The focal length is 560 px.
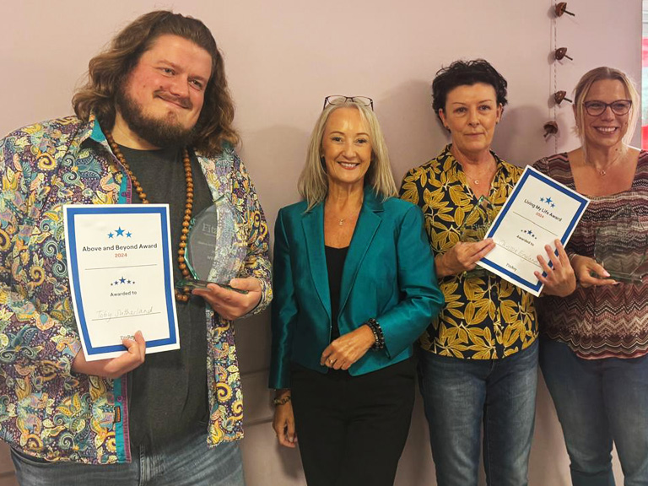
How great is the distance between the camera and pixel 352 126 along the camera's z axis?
1.62 m

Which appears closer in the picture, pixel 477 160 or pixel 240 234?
pixel 240 234

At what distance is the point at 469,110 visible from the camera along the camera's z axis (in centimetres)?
177

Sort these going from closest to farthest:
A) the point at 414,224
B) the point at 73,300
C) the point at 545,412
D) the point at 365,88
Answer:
the point at 73,300 < the point at 414,224 < the point at 365,88 < the point at 545,412

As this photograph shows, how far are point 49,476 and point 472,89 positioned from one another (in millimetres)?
1556

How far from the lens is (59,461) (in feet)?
4.01

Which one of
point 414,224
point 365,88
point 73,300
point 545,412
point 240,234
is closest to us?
point 73,300

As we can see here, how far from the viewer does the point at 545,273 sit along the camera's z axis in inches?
65.3

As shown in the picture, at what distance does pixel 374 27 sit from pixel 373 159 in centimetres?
55

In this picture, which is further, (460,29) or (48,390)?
(460,29)

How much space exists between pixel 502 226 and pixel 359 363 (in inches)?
23.0

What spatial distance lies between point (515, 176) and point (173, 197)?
1.10 meters

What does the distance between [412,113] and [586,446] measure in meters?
1.30

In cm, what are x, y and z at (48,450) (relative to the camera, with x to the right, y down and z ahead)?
(-57, 43, 120)

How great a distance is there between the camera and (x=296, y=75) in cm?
186

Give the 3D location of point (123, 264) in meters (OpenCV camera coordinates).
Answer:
(-0.40, 0.04, 1.14)

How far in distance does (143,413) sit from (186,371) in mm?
123

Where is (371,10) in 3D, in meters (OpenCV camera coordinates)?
(0.16, -0.80, 1.94)

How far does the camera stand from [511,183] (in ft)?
5.92

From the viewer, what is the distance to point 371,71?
1.96 metres

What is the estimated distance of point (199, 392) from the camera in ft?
4.40

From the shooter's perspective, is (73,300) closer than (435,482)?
Yes

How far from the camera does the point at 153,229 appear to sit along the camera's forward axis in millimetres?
1172
